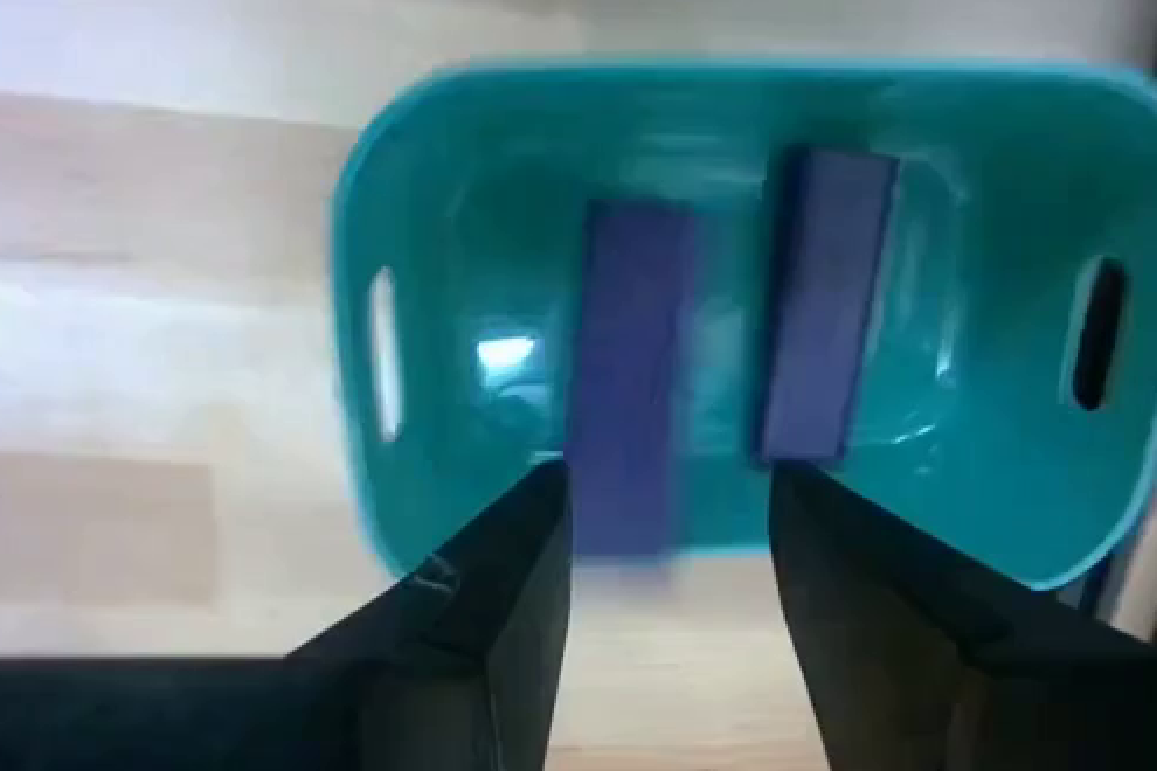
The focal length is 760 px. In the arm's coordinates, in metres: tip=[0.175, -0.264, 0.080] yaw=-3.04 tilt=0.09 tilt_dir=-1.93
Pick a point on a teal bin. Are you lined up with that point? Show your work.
Teal bin: pixel (1057, 169)
Spot straight below the gripper: (653, 382)
Gap right in the picture ≈ 0.087 m
Gap up in the picture ≈ 0.045 m
Picture right, in the arm's axes = (cos(yaw), sin(yaw)) = (cos(-3.04), sin(-3.04)) = (-0.995, -0.101)
Picture up, in the arm's axes = (-sin(yaw), cos(yaw)) = (0.101, -0.995)
Move = gap right * picture right + gap up * picture up = 0.087 * (-0.995, -0.101) + 0.045 * (0.101, -0.995) = (-0.082, -0.054) m
New position = tip + move = (0.175, -0.264) + (-0.082, -0.054) = (0.093, -0.318) m
Distance to move = sqrt((-0.082)^2 + (-0.054)^2) = 0.098 m
Lined up (within 0.02 m)? 0.098 >= 0.02, so no
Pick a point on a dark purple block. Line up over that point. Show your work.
Dark purple block: pixel (840, 188)
Spot straight below the gripper: (653, 382)
Gap right in the picture ≈ 0.044 m
Gap up in the picture ≈ 0.041 m
Picture right, in the arm's axes = (cos(yaw), sin(yaw)) = (cos(-3.04), sin(-3.04)) = (-0.995, -0.101)
Picture up, in the arm's axes = (-sin(yaw), cos(yaw)) = (0.101, -0.995)
Move = gap right * picture right + gap up * picture up = 0.044 * (-0.995, -0.101) + 0.041 * (0.101, -0.995) = (-0.040, -0.045) m
New position = tip + move = (0.175, -0.264) + (-0.040, -0.045) = (0.135, -0.309) m
Distance to move = sqrt((-0.040)^2 + (-0.045)^2) = 0.060 m
Lined up already (within 0.02 m)? 0.060 >= 0.02, so no
